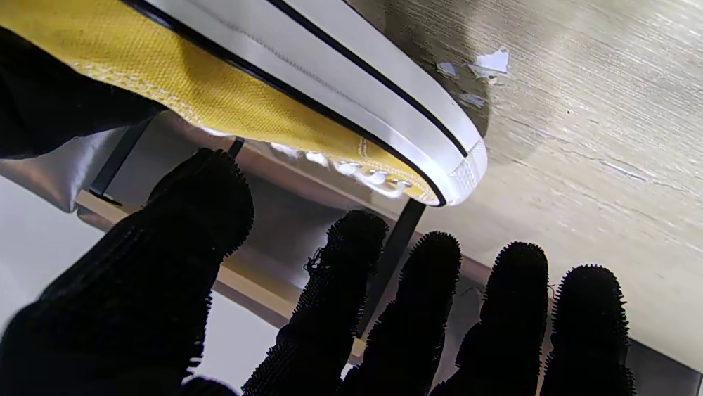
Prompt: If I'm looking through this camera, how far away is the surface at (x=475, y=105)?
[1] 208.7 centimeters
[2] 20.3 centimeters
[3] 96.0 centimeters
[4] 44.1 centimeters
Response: [2] 20.3 centimeters

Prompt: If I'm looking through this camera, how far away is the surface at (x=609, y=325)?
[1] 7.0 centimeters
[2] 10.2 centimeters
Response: [2] 10.2 centimeters

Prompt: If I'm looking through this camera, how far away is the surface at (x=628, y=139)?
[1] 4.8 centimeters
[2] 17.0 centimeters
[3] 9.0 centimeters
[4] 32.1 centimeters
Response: [2] 17.0 centimeters

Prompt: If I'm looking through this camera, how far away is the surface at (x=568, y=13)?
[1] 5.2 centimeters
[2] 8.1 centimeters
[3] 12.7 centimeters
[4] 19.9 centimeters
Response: [3] 12.7 centimeters

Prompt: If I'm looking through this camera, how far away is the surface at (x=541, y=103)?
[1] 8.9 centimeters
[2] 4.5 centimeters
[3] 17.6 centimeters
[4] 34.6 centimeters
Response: [3] 17.6 centimeters

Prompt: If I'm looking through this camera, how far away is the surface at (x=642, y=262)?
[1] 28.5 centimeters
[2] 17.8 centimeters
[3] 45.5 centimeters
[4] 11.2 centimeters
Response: [1] 28.5 centimeters

